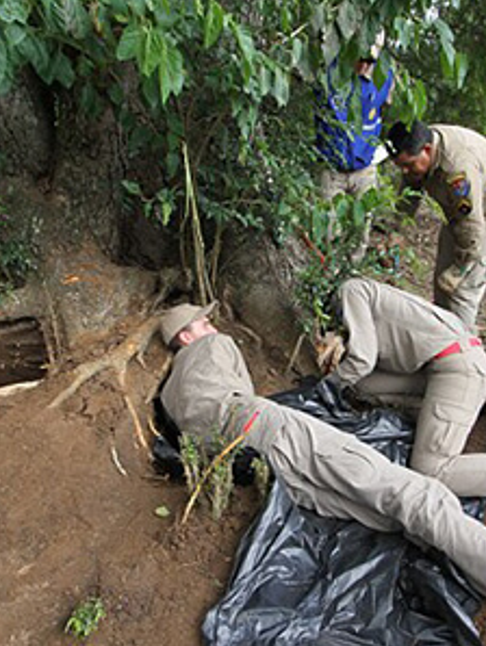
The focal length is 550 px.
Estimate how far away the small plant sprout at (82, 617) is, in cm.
181.0
